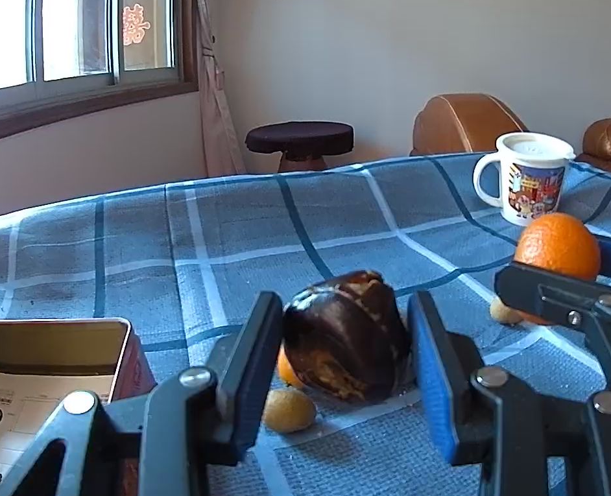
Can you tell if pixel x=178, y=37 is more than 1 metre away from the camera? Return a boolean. True
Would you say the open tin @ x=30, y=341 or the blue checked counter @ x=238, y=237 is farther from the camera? blue checked counter
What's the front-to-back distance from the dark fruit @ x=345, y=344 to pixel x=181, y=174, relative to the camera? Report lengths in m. 2.04
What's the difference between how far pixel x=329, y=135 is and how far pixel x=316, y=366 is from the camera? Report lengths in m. 1.88
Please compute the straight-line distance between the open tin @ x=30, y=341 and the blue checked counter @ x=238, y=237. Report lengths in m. 0.22
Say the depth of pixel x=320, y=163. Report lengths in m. 2.12
